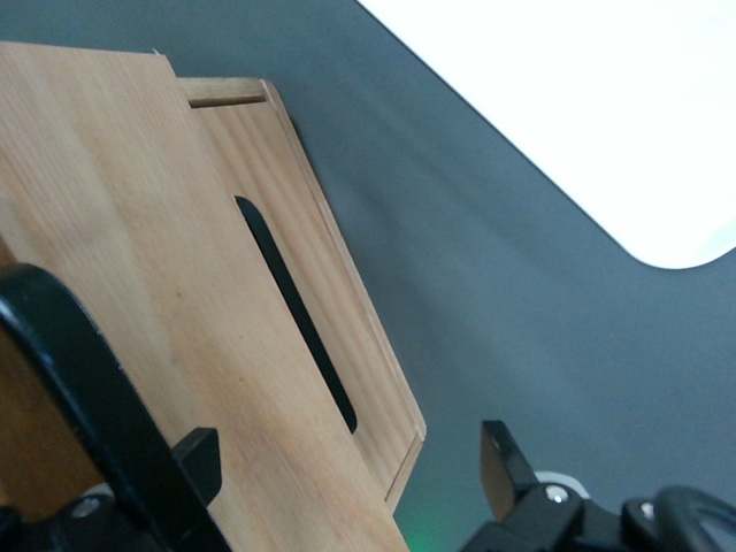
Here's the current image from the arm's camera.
range to the spot at <536, 262>: 32.0 centimeters
measured depth of the spot at <591, 193>: 28.6 centimeters
depth of the spot at <704, 426>: 31.5 centimeters
